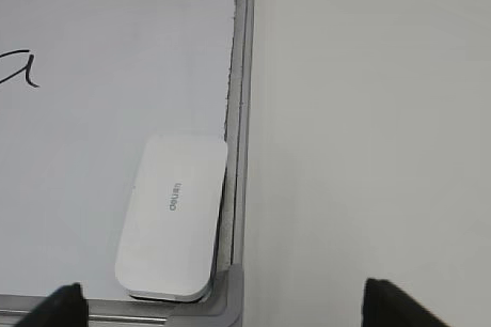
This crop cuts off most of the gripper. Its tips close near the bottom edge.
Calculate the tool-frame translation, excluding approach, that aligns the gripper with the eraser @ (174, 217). It's 28mm left and 73mm down in the gripper's frame.
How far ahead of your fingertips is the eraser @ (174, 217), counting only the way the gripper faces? Around 209mm to go.
